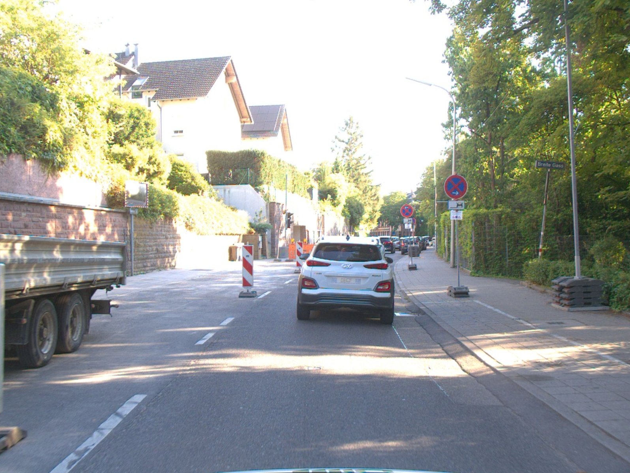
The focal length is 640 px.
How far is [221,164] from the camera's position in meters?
47.9

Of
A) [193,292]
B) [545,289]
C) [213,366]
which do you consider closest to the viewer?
[213,366]

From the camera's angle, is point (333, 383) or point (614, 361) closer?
point (333, 383)

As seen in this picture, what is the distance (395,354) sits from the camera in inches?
341

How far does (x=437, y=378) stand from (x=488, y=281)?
14461mm

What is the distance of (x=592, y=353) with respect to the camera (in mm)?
8006

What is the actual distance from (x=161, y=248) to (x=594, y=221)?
17.7 metres

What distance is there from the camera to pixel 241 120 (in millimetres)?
57734

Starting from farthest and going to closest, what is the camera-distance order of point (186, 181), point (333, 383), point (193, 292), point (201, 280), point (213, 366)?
point (186, 181) > point (201, 280) > point (193, 292) > point (213, 366) > point (333, 383)

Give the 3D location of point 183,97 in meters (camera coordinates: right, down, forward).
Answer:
(-9.94, -10.01, 48.00)

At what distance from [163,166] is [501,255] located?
2119 cm

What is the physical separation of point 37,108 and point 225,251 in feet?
65.6

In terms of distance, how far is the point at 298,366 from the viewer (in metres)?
7.61

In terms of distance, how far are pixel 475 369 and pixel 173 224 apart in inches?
913

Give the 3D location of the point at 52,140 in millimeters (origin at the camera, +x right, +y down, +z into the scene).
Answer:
(-7934, -2773, 19092)

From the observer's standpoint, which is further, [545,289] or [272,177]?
[272,177]

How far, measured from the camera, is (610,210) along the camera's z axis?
95.2 feet

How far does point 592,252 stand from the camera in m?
17.8

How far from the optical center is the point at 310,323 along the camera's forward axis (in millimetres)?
11402

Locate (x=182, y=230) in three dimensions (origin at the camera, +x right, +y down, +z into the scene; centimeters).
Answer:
(-635, -26, 3029)

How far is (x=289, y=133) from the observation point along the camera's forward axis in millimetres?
75782

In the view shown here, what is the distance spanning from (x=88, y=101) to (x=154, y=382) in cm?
1803

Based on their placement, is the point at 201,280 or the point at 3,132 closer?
the point at 3,132
